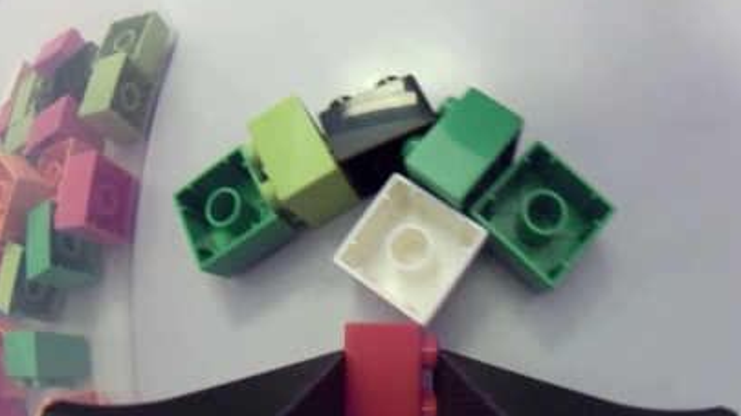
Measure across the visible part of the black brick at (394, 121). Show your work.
True size ≈ 3.1 cm
Endpoints: (337, 158), (426, 101)
Apparent size = √((426 − 337)² + (158 − 101)²) = 106 px
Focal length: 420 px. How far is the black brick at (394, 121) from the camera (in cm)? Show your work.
Distance = focal length × true size / apparent size = 420 × 3.1 / 106 = 12.3 cm
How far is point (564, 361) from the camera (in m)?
0.122
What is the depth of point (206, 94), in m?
0.168
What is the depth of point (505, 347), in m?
0.126
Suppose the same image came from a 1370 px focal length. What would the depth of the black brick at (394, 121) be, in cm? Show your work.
Distance = focal length × true size / apparent size = 1370 × 3.1 / 106 = 40.1 cm
